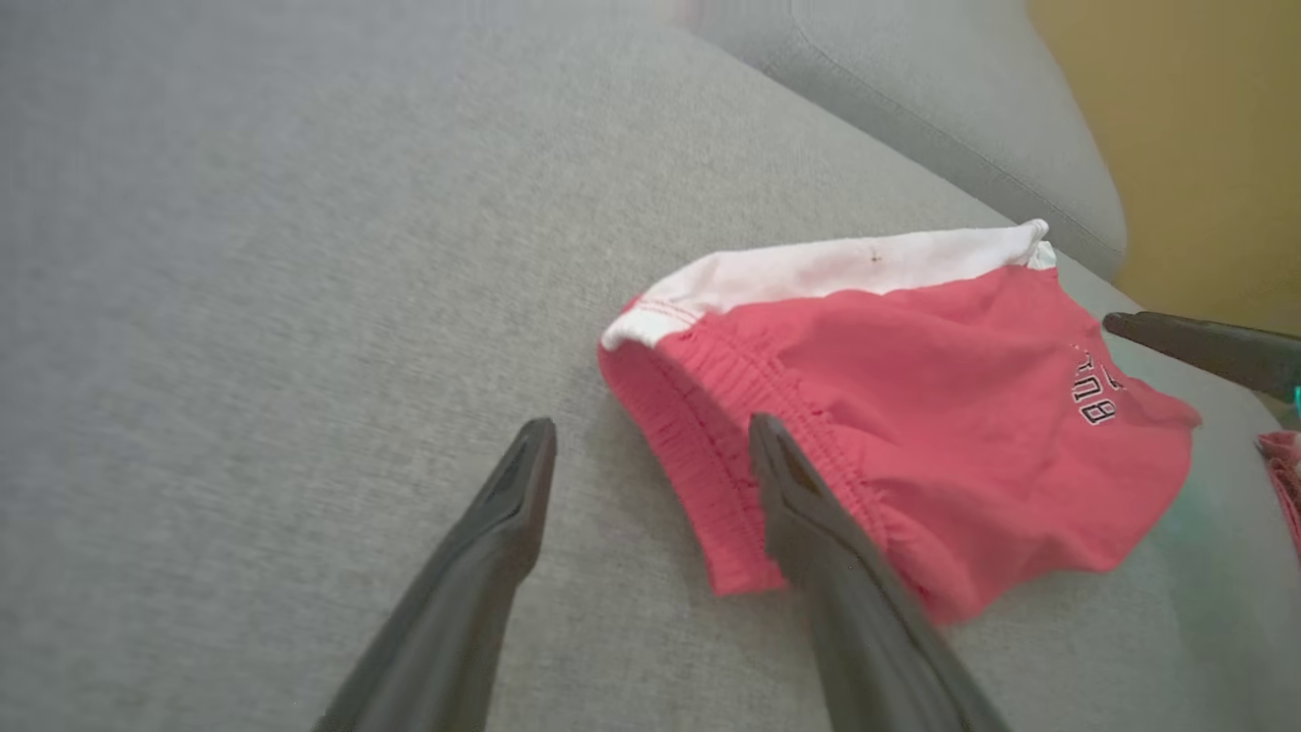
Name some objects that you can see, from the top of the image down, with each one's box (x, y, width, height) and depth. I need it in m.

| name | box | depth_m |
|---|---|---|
| grey sofa cushion | [696, 0, 430, 280] | 0.528 |
| grey sofa cushion | [0, 0, 1301, 732] | 0.142 |
| red cloth | [599, 265, 600, 357] | 0.187 |

